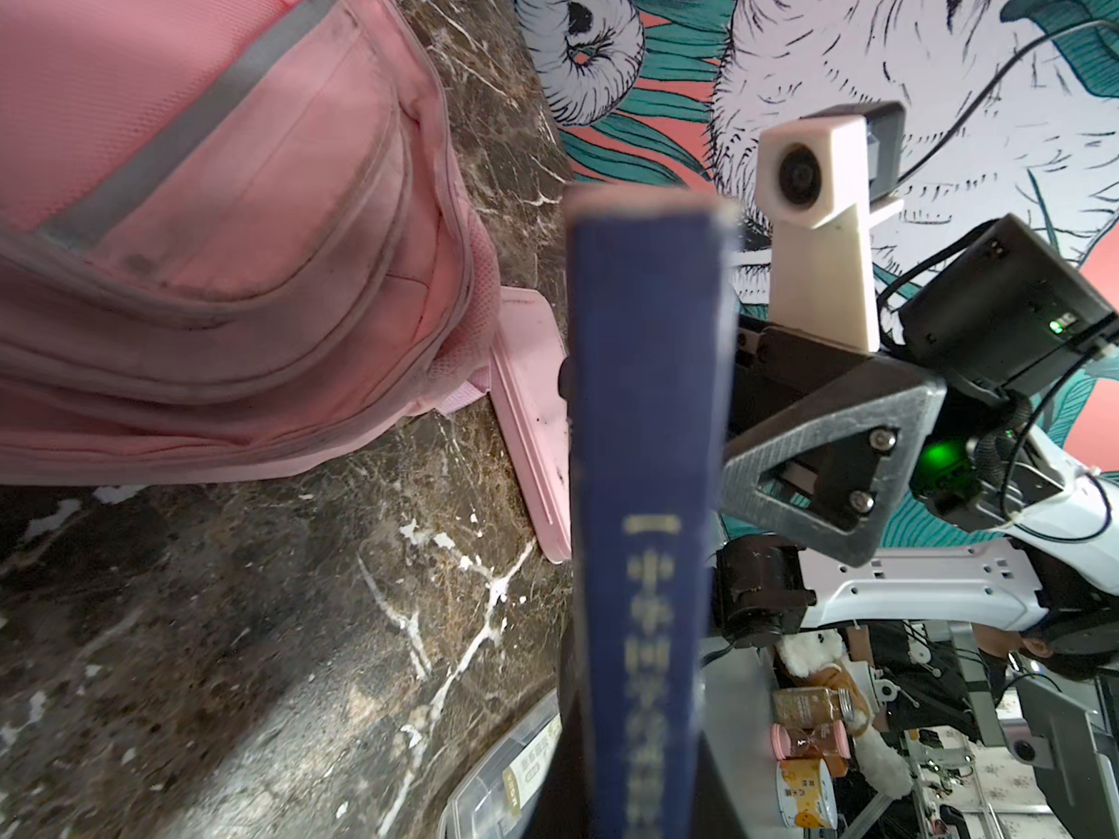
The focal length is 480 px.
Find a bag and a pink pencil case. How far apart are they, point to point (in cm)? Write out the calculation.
Bag: at (231, 277), depth ≈ 16.6 cm
Pink pencil case: at (525, 351), depth ≈ 36.7 cm
Difference across the image ≈ 5.9 cm
Depth difference = 36.7 - 16.6 = 20.1 cm
Total distance = √(difference across the image² + depth difference²) = √(5.9² + 20.1²) = 20.9 cm
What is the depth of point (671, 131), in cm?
67.1
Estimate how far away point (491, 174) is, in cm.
45.3
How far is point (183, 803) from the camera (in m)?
0.16
